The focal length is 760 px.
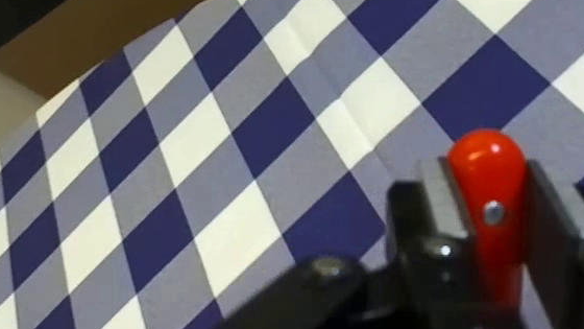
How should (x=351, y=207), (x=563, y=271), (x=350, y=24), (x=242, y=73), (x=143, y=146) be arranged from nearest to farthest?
(x=563, y=271)
(x=351, y=207)
(x=350, y=24)
(x=242, y=73)
(x=143, y=146)

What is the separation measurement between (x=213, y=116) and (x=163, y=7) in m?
0.722

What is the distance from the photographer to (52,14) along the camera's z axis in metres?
1.107

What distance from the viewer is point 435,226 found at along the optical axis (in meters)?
0.141

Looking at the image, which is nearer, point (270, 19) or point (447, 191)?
point (447, 191)

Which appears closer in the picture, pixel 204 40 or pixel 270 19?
pixel 270 19

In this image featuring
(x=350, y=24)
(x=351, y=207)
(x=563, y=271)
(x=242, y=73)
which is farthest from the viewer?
(x=242, y=73)

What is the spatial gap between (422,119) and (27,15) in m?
0.915

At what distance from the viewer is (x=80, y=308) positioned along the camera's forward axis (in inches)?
16.63

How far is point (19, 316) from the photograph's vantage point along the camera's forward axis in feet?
1.506

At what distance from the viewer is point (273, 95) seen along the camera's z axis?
0.395m

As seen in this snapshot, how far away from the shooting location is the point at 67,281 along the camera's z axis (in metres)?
0.443

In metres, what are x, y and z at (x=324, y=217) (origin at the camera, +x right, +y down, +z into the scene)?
(0.015, 0.023, 0.333)

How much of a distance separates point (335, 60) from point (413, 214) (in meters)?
0.233

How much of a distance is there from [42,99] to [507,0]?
3.438 feet

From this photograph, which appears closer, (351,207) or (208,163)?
(351,207)

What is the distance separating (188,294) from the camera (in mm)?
369

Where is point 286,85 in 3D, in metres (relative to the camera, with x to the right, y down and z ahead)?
(-0.003, -0.041, 0.393)

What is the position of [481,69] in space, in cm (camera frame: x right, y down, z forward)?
(7.9, -3.9, 31.1)

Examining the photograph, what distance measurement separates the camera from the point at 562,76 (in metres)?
0.283

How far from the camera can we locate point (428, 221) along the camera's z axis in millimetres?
144

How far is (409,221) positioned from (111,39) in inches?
41.80

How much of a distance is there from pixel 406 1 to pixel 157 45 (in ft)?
0.648
